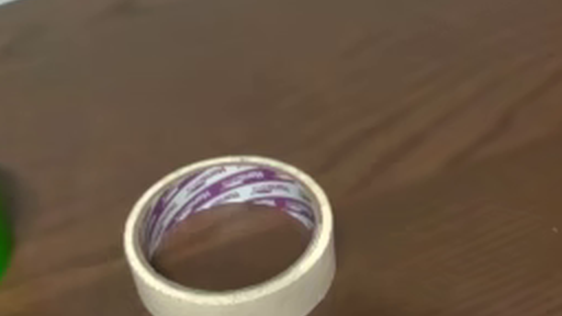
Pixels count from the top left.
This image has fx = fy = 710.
Operator: Which is at a greater distance from the camera, the point at [512, 58] or the point at [14, 249]? Answer in a sentence.
Robot: The point at [512, 58] is the more distant one.
Operator: Which is at less depth: the point at [549, 69] or the point at [257, 224]? Tell me briefly.
Robot: The point at [257, 224].
Operator: How far is the point at [512, 58] located from the point at [501, 196]? Answer in a sentence.
Robot: The distance is about 11.4 centimetres.
Operator: Relative to the camera, is the point at [1, 161] farther off than the point at [501, 196]?
Robot: Yes.
Operator: At what distance from the camera does the point at [297, 312] appear? Answer in a sentence.
Robot: It's 29.3 centimetres away.
Operator: Distance, the point at [549, 69] to the point at [297, 312]? Answer in a sentence.
Robot: I'd say 21.0 centimetres.
